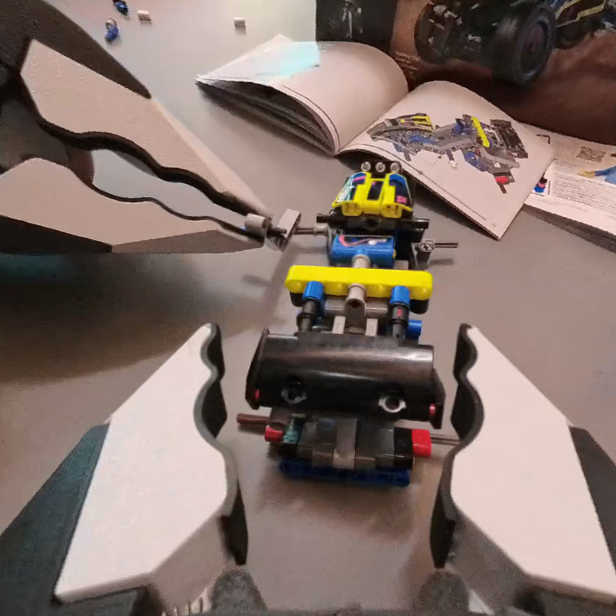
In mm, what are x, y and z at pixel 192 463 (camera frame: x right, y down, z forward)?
(-22, 30, 77)

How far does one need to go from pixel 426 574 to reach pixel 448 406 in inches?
3.03

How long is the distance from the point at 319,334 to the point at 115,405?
0.12m

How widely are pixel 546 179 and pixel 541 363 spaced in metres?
0.15

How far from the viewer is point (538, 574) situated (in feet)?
0.18

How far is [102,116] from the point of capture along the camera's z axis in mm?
175

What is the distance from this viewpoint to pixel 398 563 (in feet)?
0.51

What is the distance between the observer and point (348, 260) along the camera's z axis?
180 millimetres

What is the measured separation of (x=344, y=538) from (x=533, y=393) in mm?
111

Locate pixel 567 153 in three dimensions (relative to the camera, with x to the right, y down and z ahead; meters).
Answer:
(0.197, -0.114, 0.310)

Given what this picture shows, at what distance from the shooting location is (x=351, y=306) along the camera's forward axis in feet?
0.49

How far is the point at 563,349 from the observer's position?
0.21 metres

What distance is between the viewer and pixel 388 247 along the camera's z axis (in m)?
0.18

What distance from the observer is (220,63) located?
0.37 metres

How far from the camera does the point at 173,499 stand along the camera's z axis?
0.07 meters

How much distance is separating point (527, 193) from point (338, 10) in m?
0.20

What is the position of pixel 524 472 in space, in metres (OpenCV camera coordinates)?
(0.041, 0.031, 0.071)
